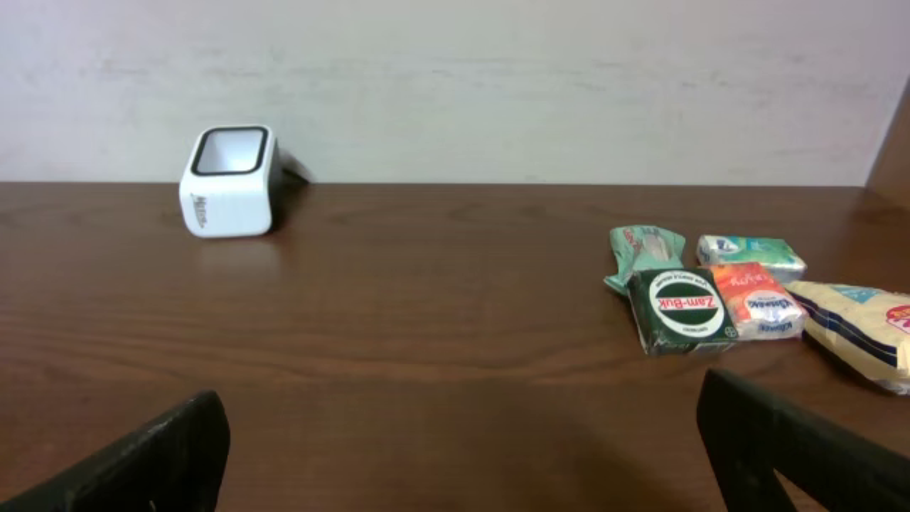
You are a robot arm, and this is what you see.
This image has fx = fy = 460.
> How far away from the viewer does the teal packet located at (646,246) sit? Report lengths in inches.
16.4
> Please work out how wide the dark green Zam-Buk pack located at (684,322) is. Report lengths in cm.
6.4
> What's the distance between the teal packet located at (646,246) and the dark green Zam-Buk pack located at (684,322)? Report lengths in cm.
10.0
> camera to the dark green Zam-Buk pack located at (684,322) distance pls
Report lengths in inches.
13.2
